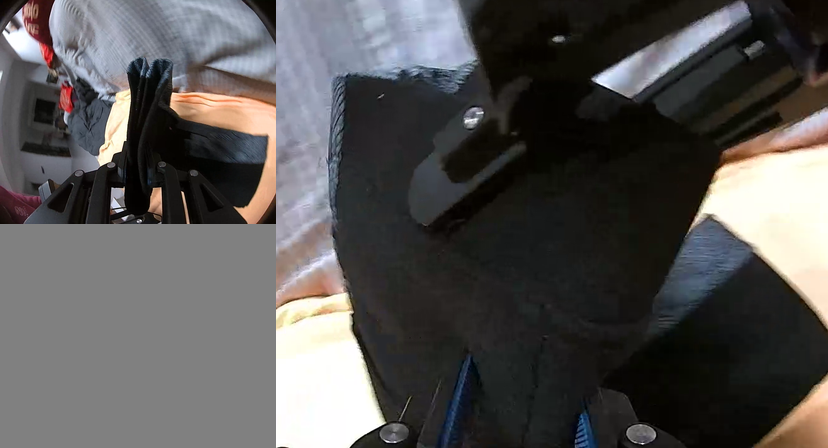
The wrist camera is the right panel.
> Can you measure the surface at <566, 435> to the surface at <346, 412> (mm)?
About 282mm.
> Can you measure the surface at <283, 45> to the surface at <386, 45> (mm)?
About 91mm.
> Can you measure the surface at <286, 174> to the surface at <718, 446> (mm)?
About 393mm.
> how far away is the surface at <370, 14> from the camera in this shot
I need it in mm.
Estimated at 256mm.
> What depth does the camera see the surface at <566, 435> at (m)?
The camera is 0.097m from the surface at <566, 435>.
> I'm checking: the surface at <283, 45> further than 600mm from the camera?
no
